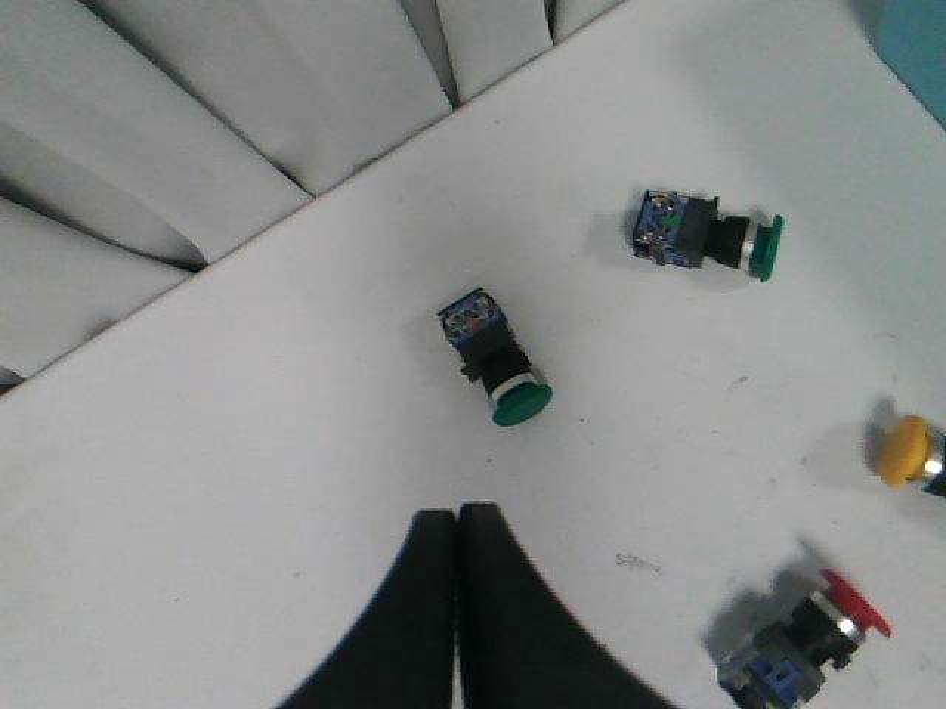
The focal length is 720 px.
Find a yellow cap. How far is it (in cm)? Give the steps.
Pixel: (905, 454)
Endpoints: (891, 485), (921, 417)
Span in pixels = √((921 − 891)² + (485 − 417)²) = 74 px
Actual span ≈ 3.7 cm
Depth = focal length × actual span ÷ span in pixels = 720 × 3.7 ÷ 74 = 36.0 cm
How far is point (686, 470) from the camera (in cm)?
40.4
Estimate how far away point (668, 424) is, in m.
0.41
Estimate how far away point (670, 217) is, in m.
0.41
